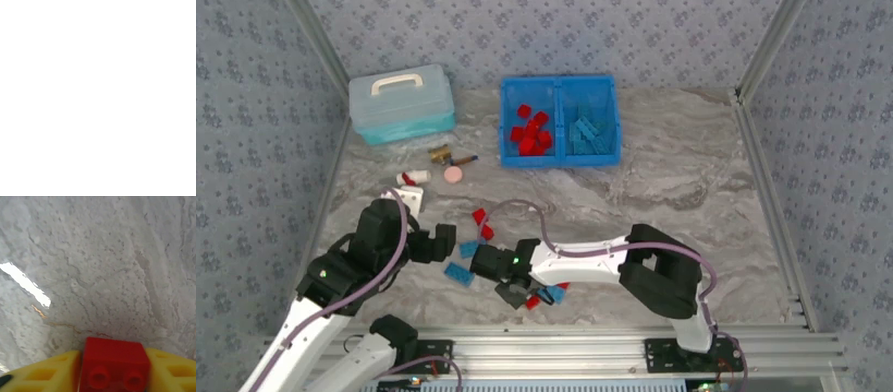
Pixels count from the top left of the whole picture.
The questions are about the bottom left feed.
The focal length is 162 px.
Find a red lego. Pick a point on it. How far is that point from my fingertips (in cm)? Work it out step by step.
Where the fingertips would meet: pixel (111, 356), depth ≈ 9.3 cm
Red lego: pixel (115, 365), depth ≈ 7.1 cm
Forward = object depth - fingertip depth = 7.1 - 9.3 = -2.2 cm
Right of the fingertips ≈ 0.2 cm
Down from the fingertips ≈ -0.5 cm
Straight-line distance = √(forward² + right² + down²) = √((-2.2)² + 0.2² + (-0.5)²) = 2.3 cm
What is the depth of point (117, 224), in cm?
7.8
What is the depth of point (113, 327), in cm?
9.0
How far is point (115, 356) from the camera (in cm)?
7.4
